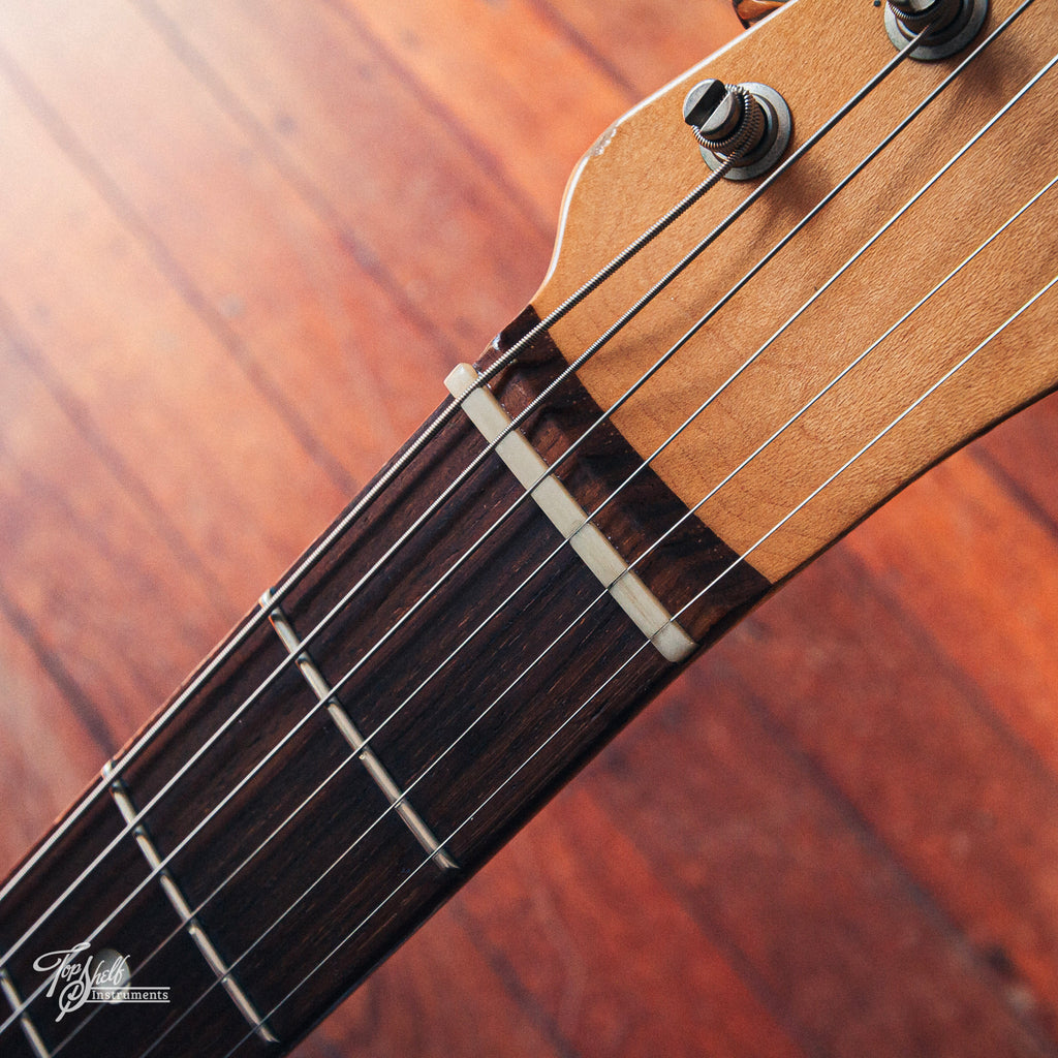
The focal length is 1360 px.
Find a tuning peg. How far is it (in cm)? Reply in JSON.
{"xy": [739, 126], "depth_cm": 15.1}
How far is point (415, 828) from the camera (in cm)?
17.6
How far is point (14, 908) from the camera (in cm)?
19.5
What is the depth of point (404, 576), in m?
0.18
